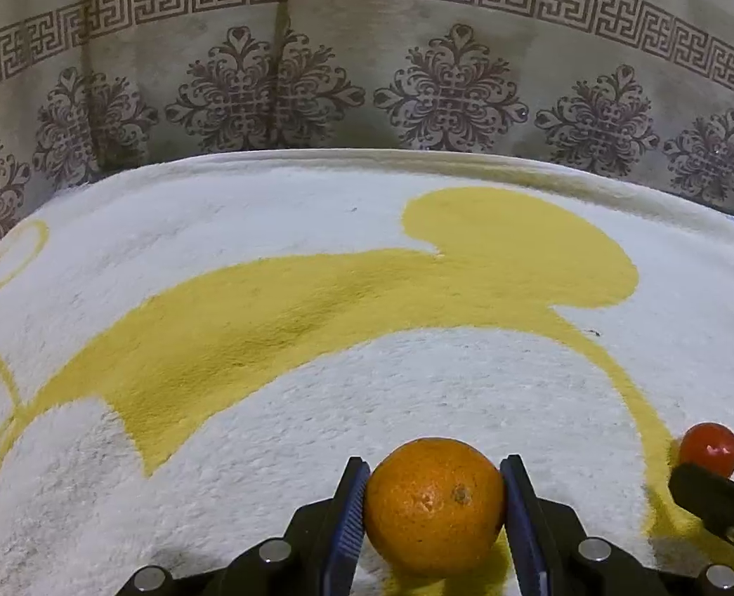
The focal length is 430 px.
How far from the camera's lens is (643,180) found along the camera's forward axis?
15.38 inches

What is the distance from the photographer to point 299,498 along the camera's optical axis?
0.432 ft

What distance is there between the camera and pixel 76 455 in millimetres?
131

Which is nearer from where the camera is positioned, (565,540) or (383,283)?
(565,540)

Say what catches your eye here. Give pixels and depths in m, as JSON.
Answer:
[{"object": "patterned curtain", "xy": [440, 71], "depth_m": 0.342}]

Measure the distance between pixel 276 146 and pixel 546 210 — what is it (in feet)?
0.811

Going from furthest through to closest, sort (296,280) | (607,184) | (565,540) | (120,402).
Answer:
(607,184) → (296,280) → (120,402) → (565,540)

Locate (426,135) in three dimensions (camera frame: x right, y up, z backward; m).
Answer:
(0.051, 0.155, -0.387)

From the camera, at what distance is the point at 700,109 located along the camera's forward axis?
32.0 centimetres

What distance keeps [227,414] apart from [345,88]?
0.294 m

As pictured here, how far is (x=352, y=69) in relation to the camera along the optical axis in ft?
1.083

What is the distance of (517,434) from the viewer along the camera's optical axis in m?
0.152

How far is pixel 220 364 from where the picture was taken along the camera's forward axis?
168 millimetres

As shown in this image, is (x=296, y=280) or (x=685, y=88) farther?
(x=685, y=88)

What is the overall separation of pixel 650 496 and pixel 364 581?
0.114 metres

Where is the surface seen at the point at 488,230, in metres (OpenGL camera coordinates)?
(0.074, 0.043, -0.260)

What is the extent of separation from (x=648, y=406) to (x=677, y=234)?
196 mm

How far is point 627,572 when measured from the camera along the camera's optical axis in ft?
0.181
